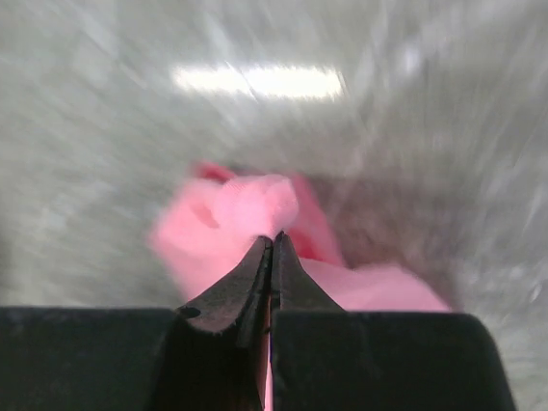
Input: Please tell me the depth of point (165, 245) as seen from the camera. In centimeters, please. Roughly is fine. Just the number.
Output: 35
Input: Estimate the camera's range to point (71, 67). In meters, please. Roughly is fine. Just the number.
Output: 0.35
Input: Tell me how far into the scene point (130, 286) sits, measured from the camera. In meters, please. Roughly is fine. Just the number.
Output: 0.39
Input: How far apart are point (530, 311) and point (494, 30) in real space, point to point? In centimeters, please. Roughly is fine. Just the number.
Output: 19
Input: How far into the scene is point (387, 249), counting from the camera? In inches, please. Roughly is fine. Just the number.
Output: 11
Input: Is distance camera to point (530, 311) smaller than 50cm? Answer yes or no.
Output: yes
